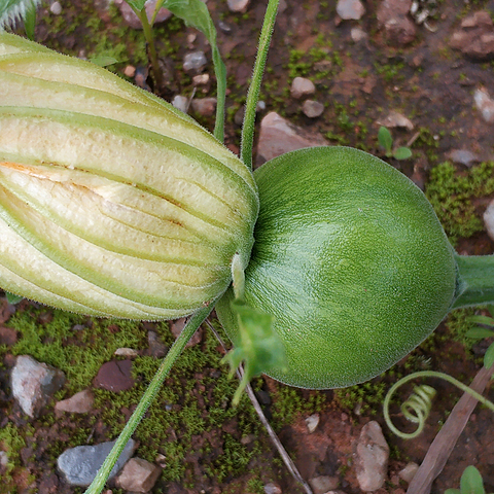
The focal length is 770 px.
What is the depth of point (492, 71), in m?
0.242
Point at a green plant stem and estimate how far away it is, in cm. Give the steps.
Position in the image: (150, 46)
Edges: (142, 9), (159, 89)
Apparent size = sqrt((159 - 142)**2 + (89 - 9)**2) = 82 px
Actual size ~ 2.4 cm
Distance from the camera = focal length * actual size / apparent size = 770 * 2.4 / 82 = 22.5 cm
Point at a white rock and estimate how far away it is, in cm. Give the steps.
Position in the image: (283, 137)
Edges: (259, 137), (327, 142)
Apparent size = sqrt((327 - 259)**2 + (142 - 137)**2) = 68 px
Actual size ~ 2.1 cm
Distance from the camera = focal length * actual size / apparent size = 770 * 2.1 / 68 = 23.8 cm
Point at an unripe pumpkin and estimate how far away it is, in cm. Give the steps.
Position in the image: (344, 267)
Edges: (333, 147), (352, 384)
Apparent size = sqrt((352 - 333)**2 + (384 - 147)**2) = 238 px
Actual size ~ 5.7 cm
Distance from the camera = focal length * actual size / apparent size = 770 * 5.7 / 238 = 18.4 cm
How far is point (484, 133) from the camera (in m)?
0.241
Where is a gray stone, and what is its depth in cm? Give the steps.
Position in the image: (90, 461)
Edges: (60, 470), (133, 450)
Apparent size = sqrt((133 - 60)**2 + (470 - 450)**2) = 76 px
Actual size ~ 2.2 cm
Distance from the camera = focal length * actual size / apparent size = 770 * 2.2 / 76 = 22.3 cm
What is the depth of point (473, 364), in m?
0.232
